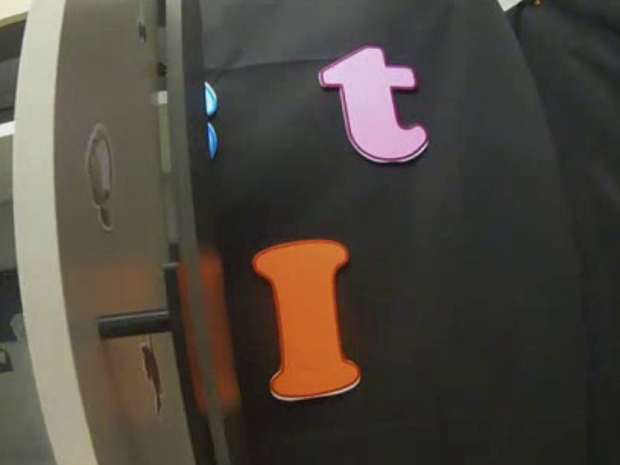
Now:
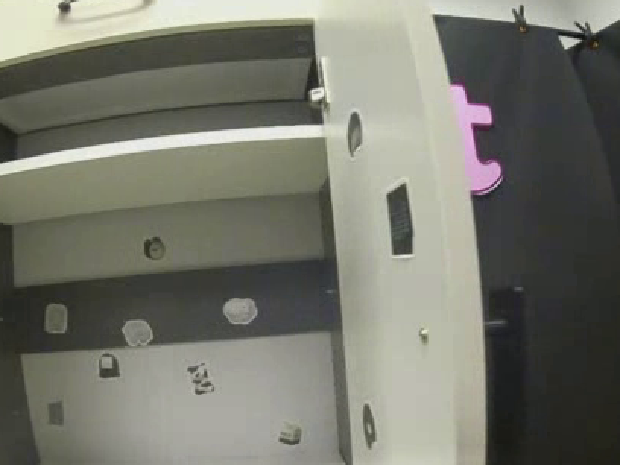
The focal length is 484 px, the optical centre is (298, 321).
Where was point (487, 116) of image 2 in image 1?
[408, 78]
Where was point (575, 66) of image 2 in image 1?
[514, 24]
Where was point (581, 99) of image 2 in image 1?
[519, 58]
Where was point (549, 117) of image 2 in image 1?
[483, 78]
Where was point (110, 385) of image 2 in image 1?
[5, 380]
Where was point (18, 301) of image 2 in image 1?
out of view
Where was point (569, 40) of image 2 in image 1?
out of view
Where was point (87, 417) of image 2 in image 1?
out of view
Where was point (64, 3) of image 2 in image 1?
out of view
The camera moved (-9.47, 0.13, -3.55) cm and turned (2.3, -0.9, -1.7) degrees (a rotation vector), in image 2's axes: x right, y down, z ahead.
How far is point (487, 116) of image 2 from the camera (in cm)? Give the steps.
Same point in image 1: (408, 78)
Lens distortion: too large to triangulate
Depth ≈ 51.1 cm
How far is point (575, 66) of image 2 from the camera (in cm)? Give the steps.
Same point in image 1: (514, 24)
Lens distortion: too large to triangulate
Depth ≈ 53.2 cm
